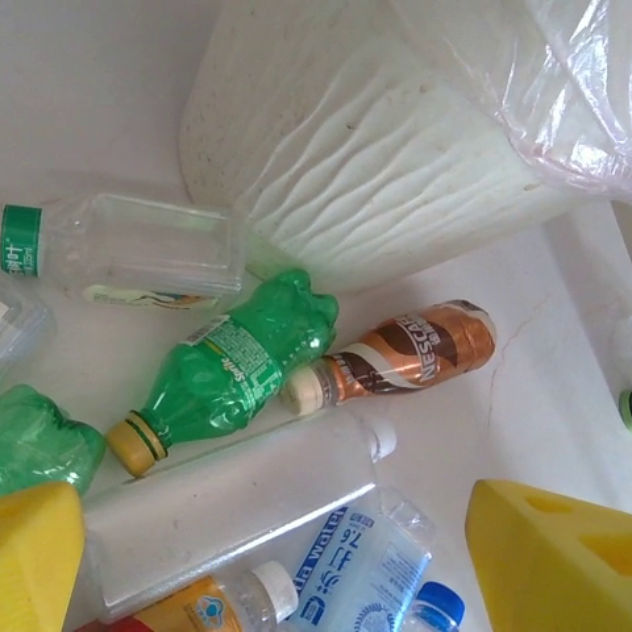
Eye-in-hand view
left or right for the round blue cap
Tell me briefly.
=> For the round blue cap, it's right.
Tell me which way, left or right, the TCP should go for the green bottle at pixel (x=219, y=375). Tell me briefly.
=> It's left for the green bottle at pixel (x=219, y=375).
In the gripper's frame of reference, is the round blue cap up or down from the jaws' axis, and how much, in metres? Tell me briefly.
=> 0.245 m down in the wrist view.
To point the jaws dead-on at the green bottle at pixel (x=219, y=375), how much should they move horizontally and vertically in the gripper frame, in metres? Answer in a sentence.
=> It's 0.028 m left and 0.081 m down in the gripper's frame.
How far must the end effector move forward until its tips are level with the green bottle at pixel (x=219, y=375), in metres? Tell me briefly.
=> The green bottle at pixel (x=219, y=375): 0.172 m.
